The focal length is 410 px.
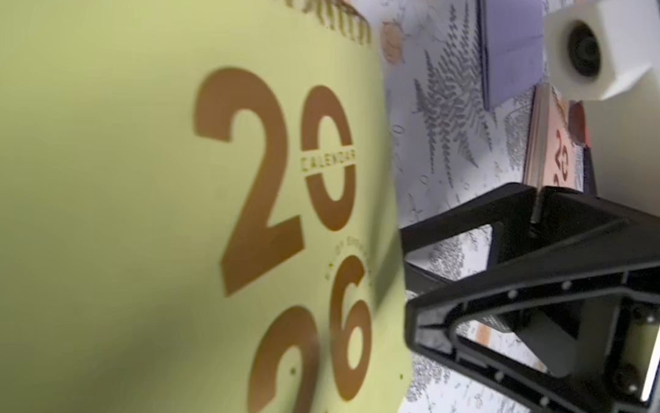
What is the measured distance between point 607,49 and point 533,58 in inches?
10.00

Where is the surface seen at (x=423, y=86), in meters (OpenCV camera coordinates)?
(0.050, -0.059, 0.213)

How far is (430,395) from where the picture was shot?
0.238m

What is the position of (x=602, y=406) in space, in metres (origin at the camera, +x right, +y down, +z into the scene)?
(0.085, 0.058, 0.125)

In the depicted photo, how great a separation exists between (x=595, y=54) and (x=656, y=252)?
0.208ft

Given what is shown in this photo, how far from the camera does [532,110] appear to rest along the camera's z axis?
377mm

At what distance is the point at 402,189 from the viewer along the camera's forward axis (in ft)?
0.662

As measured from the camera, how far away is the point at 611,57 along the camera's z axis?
124mm

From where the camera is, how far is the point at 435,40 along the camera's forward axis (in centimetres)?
22.1

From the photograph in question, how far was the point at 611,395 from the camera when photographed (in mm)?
123

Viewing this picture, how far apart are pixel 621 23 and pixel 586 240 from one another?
65 mm

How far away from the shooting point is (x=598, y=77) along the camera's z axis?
0.436 ft

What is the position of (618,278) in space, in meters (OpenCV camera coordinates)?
(0.088, 0.021, 0.122)

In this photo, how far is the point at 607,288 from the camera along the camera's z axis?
0.398 feet

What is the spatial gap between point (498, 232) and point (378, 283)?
6.8 centimetres

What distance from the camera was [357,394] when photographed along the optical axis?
145 mm
